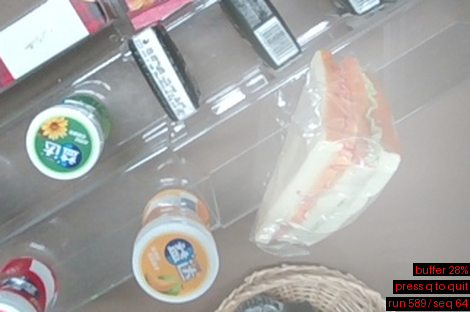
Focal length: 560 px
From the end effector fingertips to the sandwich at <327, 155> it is 20.4 cm.
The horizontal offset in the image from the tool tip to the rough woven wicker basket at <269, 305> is 11.2 cm to the right.
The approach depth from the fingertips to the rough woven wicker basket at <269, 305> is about 35.5 cm.
